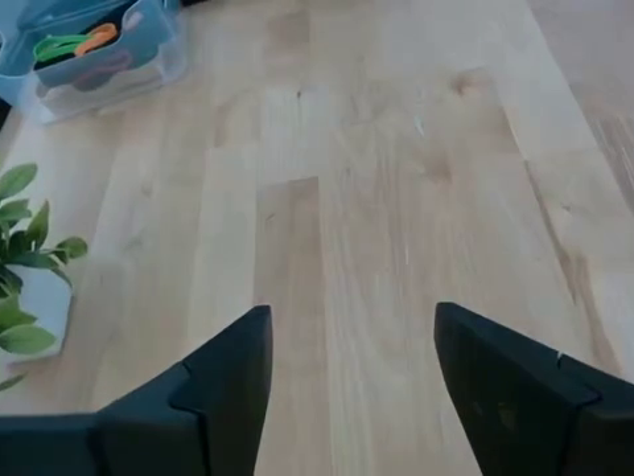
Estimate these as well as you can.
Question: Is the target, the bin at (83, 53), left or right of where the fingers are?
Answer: left

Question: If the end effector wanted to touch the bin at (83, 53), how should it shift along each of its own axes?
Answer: 21.9 cm left, 8.5 cm up, 32.5 cm forward

